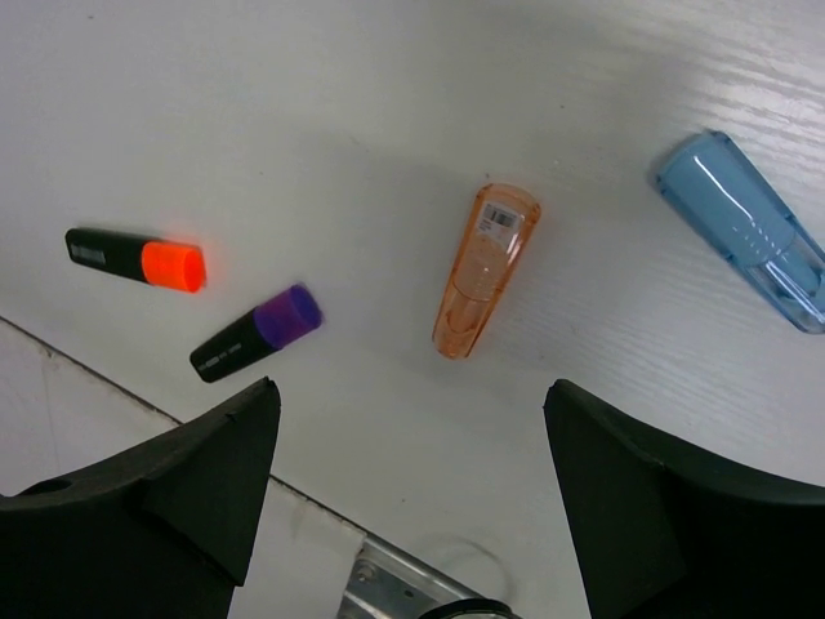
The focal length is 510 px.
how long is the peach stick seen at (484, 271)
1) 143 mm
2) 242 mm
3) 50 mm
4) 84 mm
4
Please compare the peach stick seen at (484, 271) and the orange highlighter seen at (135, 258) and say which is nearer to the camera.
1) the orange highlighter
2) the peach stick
2
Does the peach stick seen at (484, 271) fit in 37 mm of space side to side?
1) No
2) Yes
2
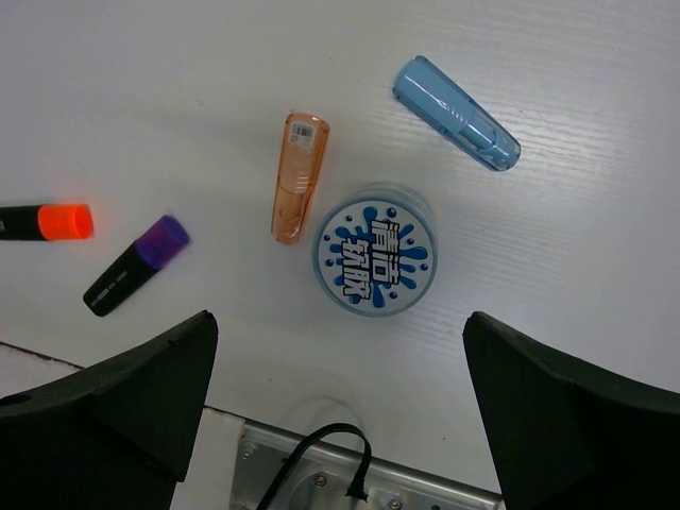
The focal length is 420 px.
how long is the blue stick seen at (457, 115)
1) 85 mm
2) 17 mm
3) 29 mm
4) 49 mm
1
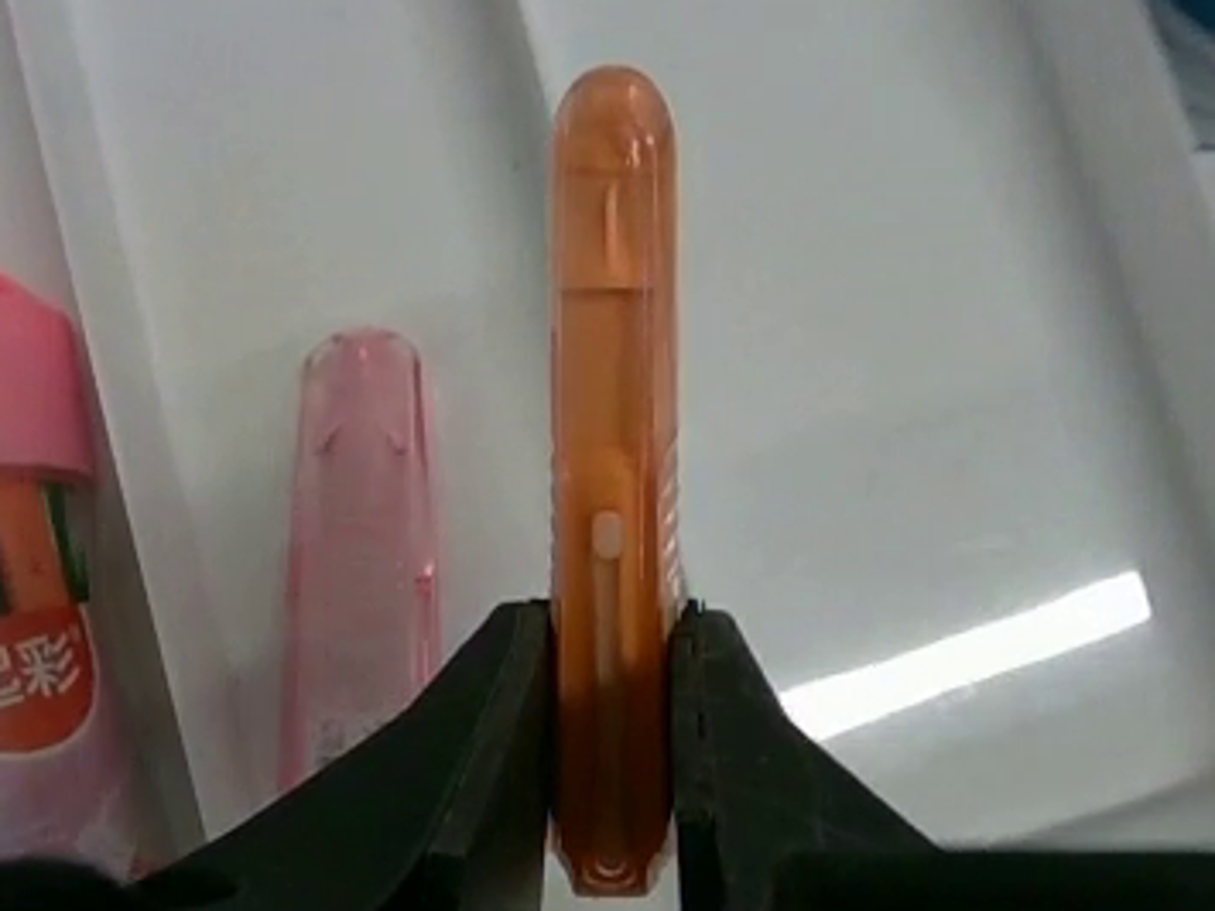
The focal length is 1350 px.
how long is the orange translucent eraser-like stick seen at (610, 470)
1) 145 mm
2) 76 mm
2
